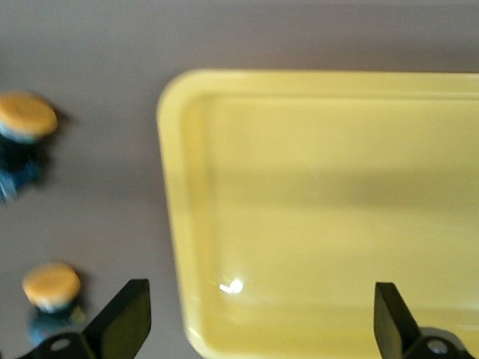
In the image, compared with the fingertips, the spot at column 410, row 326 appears lower.
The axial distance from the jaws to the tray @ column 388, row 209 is 14.5 centimeters.
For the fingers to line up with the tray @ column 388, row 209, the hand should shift 9.1 centimeters right.
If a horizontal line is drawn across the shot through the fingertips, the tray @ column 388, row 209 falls above it.
